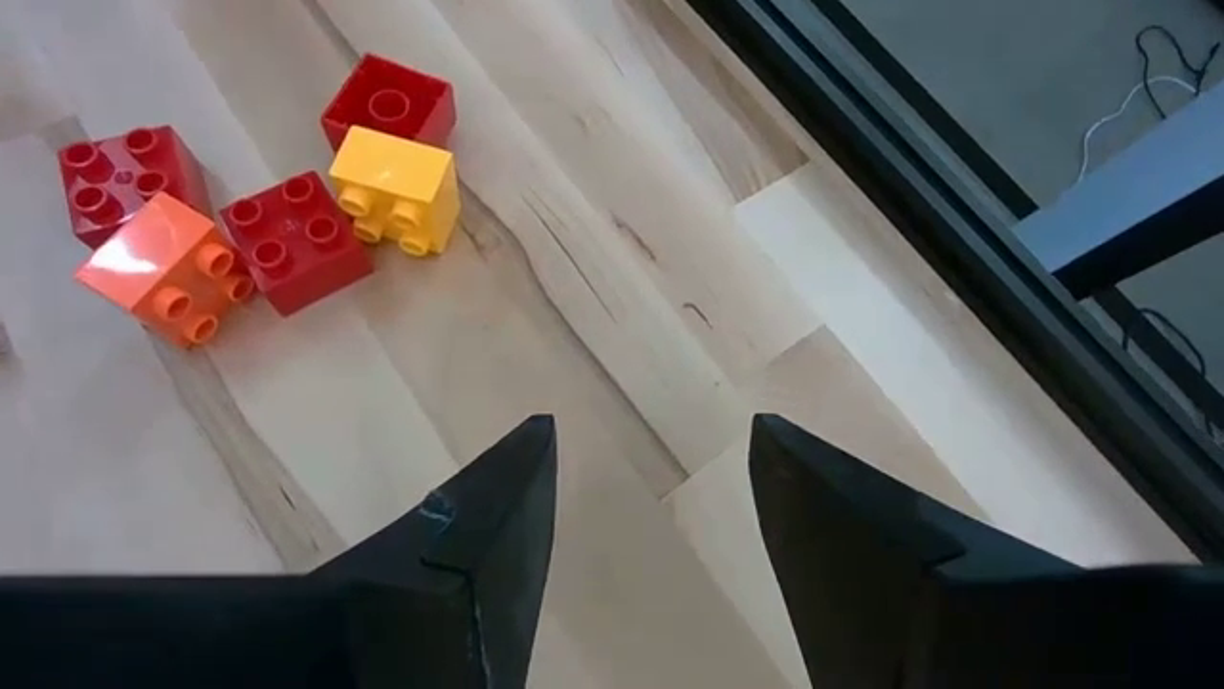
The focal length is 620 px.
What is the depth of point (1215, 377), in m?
1.251
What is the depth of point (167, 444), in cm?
17.8
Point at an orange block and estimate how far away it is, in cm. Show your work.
Pixel: (163, 268)
Edges: (135, 314), (213, 225)
Apparent size = √((213 - 135)² + (314 - 225)²) = 118 px
Physical size ≈ 3.1 cm
Distance = focal length · physical size / apparent size = 620 · 3.1 / 118 = 16.3 cm
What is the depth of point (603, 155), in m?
0.235
